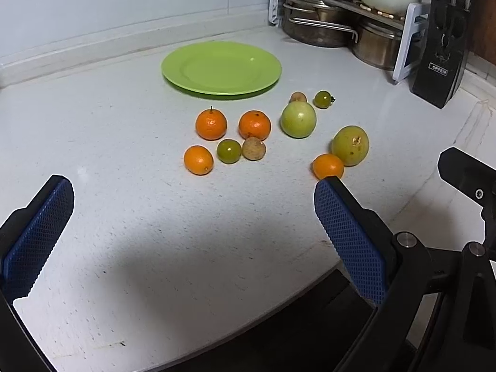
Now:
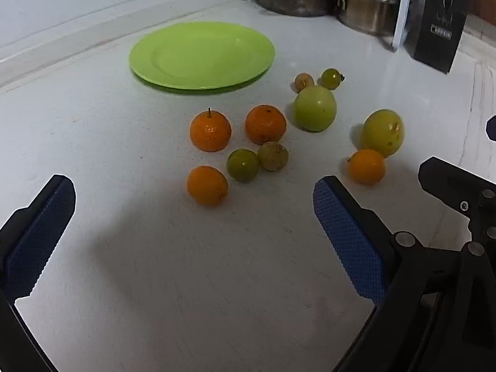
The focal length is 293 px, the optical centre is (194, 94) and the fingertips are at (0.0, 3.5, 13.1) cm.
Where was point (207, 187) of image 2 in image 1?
[196, 159]
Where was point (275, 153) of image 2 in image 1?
[254, 146]
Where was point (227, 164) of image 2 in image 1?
[217, 148]
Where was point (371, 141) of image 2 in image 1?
[337, 149]
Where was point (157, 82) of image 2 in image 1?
[181, 85]
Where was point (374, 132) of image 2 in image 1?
[340, 142]
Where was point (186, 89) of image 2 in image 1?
[202, 93]
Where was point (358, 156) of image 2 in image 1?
[322, 158]
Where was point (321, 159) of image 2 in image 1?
[295, 159]
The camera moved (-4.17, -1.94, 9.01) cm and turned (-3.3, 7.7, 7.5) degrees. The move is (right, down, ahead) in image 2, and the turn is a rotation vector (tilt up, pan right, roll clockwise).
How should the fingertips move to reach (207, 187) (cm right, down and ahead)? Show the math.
In image 1: (196, 159)
Lens distortion: small
Corrected for the turn = (196, 159) rotated by (3.3, -7.7, -7.5) degrees = (164, 144)
Parallax in x = 164 - 207 = -43 px
Pixels from centre = 164 - 194 = -30 px
Depth = (focal length · move right - pixels from centre · move ahead) / parallax = (293 · (-4.17) - (-30) · 9.01) / (-43) = (-1221.81 - (-270.3)) / (-43) = -951.51 / (-43) = 22.1 cm
Right of the camera ≈ 1.0 cm
Down from the camera ≈ 7.2 cm
From the fingertips = (right, down, depth) - fingertips = (1.0, 7.2, 22.1) - (0.0, 3.5, 13.1) = (1.0, 3.7, 9.0) cm
Between the fingers? no
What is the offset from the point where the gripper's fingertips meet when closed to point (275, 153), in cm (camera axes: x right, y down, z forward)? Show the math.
In image 1: (254, 146)
Lens distortion: small
Corrected for the turn = (254, 146) rotated by (3.3, -7.7, -7.5) degrees = (219, 122)
Parallax in x = 219 - 275 = -56 px
Pixels from centre = 219 - 194 = 25 px
Depth = (focal length · move right - pixels from centre · move ahead) / parallax = (293 · (-4.17) - 25 · 9.01) / (-56) = (-1221.81 - 225.25) / (-56) = -1447.06 / (-56) = 25.8 cm
Right of the camera ≈ 7.4 cm
Down from the camera ≈ 5.3 cm
From the fingertips = (right, down, depth) - fingertips = (7.4, 5.3, 25.8) - (0.0, 3.5, 13.1) = (7.4, 1.8, 12.7) cm
Between the fingers? no
